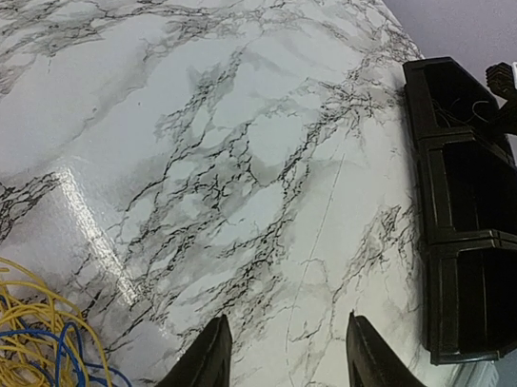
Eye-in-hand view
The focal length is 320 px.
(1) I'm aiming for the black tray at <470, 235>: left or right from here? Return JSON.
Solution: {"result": "right"}
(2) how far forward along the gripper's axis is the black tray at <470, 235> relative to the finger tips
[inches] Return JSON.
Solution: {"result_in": 6.3}
